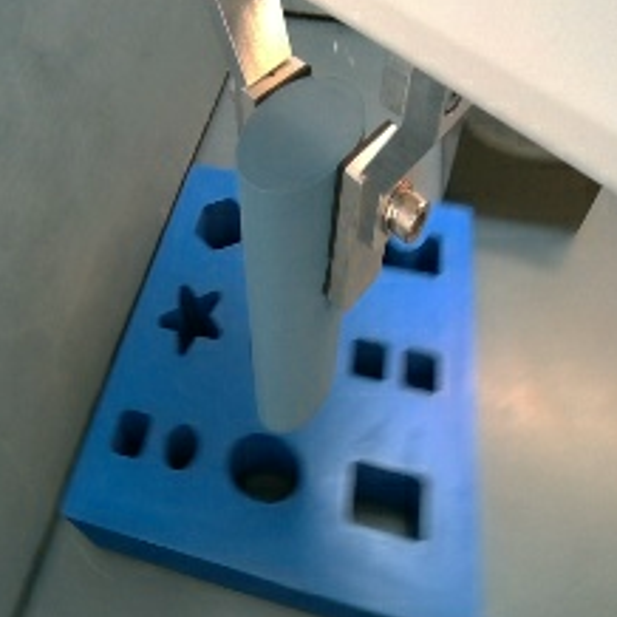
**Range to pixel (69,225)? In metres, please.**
0.329

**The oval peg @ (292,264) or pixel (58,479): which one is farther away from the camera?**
pixel (58,479)

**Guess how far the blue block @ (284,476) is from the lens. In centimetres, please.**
29.2

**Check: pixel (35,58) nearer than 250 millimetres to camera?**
nope

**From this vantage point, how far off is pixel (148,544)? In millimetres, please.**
237

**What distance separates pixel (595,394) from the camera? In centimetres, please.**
33.1

